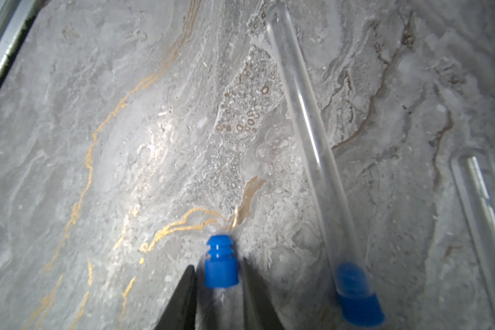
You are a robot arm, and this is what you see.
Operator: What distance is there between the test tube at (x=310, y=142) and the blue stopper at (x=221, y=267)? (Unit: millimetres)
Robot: ~78 millimetres
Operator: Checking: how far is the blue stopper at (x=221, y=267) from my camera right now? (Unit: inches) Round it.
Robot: ~4 inches
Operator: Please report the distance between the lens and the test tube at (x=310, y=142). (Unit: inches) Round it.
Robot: ~4 inches
